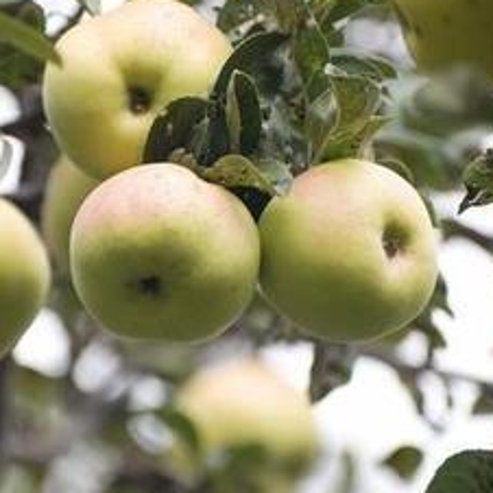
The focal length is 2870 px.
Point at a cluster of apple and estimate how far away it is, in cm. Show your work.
Position in the image: (201, 225)
Edges: (44, 99), (406, 321)
Apparent size = √((406 − 44)² + (321 − 99)²) = 425 px
Actual size ≈ 14.7 cm
Distance = focal length × actual size ÷ apparent size = 2870 × 14.7 ÷ 425 = 99.3 cm
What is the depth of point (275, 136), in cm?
101.6
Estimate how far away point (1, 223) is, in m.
0.982
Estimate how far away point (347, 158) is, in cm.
102.3
